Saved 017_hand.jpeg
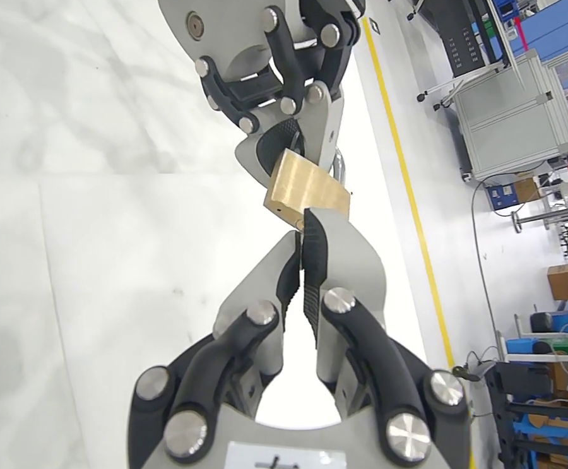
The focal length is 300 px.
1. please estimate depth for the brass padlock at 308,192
Its depth is about 14.7 cm.
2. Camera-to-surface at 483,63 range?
Somewhere near 230.8 cm.
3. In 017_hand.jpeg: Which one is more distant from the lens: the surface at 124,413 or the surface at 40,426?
The surface at 124,413, it's more distant.
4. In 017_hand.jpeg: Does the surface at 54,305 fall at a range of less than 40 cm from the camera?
yes
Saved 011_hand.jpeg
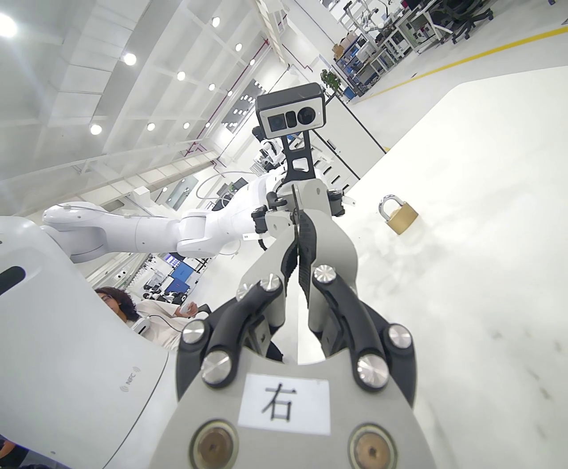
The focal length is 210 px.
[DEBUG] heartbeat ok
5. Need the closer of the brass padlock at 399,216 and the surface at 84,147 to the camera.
The brass padlock at 399,216.
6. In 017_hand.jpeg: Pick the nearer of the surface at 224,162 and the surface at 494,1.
The surface at 224,162 is closer.
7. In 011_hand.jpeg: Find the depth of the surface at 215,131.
Roughly 616.9 cm.
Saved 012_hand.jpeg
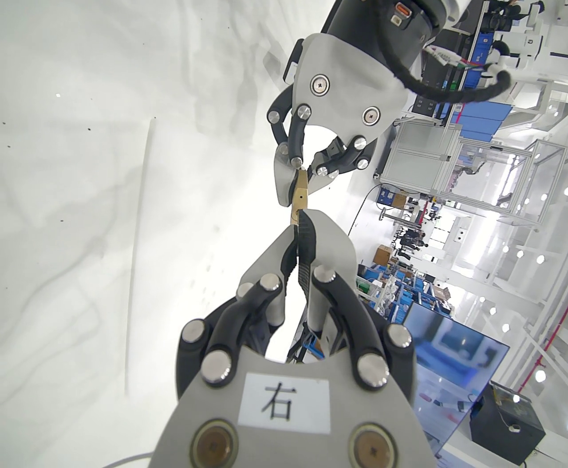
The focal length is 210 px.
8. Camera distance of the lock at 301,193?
Approximately 15.8 cm.
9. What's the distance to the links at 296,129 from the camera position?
Roughly 14.0 cm.
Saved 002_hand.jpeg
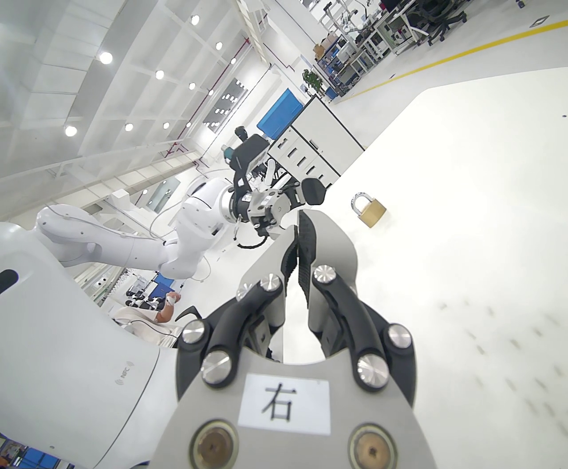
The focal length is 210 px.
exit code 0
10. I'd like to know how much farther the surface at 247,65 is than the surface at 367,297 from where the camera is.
Approximately 548.9 cm.
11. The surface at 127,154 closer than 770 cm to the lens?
yes
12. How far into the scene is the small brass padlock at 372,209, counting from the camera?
Estimated at 36.9 cm.
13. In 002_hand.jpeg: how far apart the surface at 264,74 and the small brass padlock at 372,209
Best guess: 690.1 cm.
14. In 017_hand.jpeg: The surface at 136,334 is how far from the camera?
Somewhere near 20.5 cm.
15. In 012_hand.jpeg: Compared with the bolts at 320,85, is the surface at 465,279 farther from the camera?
yes
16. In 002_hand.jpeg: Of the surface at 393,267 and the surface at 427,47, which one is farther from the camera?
The surface at 427,47 is further away.
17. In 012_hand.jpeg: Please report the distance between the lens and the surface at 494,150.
Approximately 238.6 cm.
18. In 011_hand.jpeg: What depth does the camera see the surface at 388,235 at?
I'd estimate 36.2 cm.
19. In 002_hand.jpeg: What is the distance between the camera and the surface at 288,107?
It's about 231.0 cm away.
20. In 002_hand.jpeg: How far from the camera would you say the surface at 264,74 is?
Looks like 583.2 cm.
